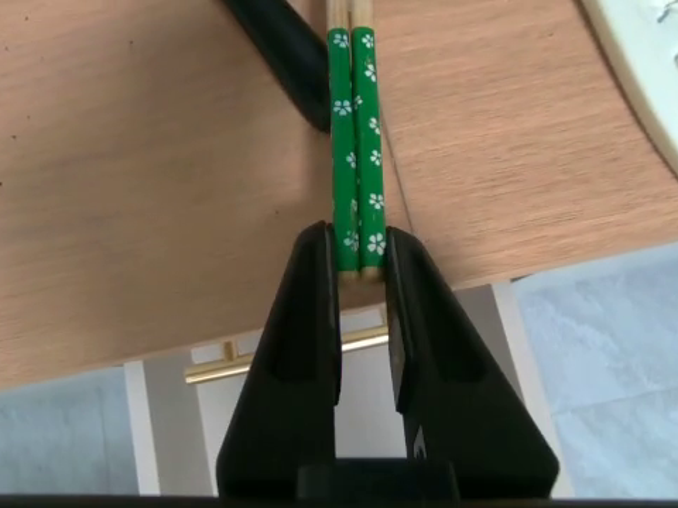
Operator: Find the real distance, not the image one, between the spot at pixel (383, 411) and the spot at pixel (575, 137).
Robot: 434 millimeters.
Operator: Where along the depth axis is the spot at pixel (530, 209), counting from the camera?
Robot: 160 millimeters.
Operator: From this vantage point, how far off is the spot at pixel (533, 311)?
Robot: 901 millimeters.
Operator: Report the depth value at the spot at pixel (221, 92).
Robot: 174 millimeters.
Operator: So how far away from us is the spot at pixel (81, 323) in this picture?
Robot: 157 millimeters.
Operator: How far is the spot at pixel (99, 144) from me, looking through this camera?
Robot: 170 millimeters.
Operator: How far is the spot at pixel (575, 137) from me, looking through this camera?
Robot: 163 millimeters.
